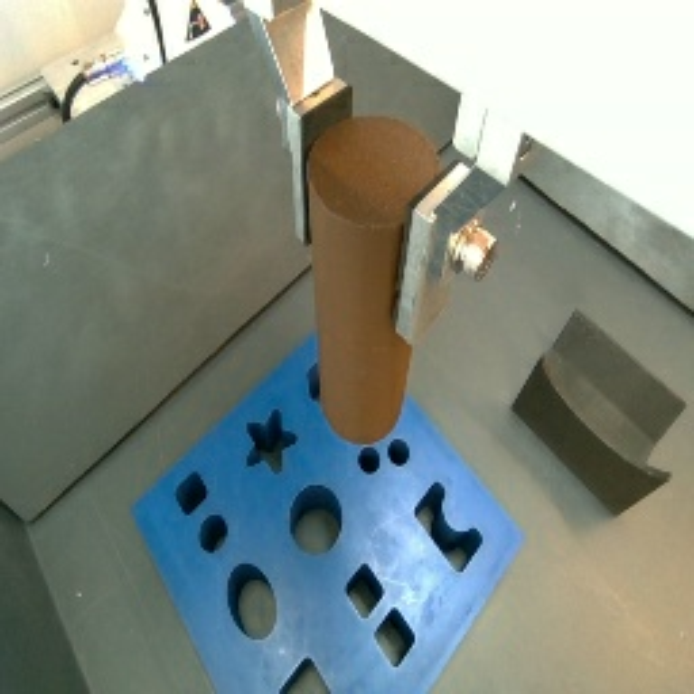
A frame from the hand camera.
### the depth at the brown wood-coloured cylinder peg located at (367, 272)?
131mm

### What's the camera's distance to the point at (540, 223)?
559mm

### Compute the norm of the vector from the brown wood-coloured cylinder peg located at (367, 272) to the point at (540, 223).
511mm

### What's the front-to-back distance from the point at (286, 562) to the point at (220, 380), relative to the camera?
123mm

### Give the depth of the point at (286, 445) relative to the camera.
396mm

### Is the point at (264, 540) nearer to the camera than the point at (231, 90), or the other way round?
the point at (264, 540)

